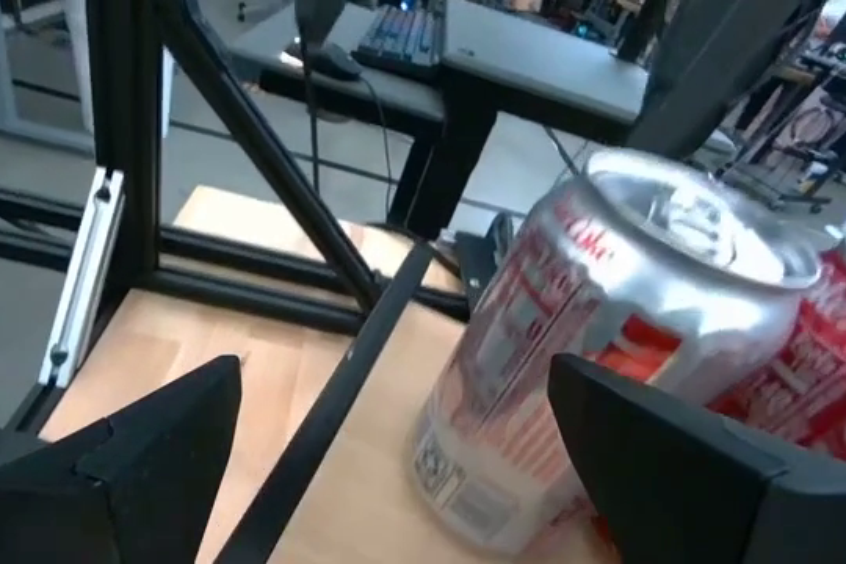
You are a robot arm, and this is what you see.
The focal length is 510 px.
Is a rightward sweep from the image centre the one that risks meeting the thin dark bar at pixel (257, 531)? Answer in JSON.
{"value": "no"}
Dragging the thin dark bar to the right in the image: away from the centre or toward the centre? Answer in JSON.
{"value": "toward the centre"}
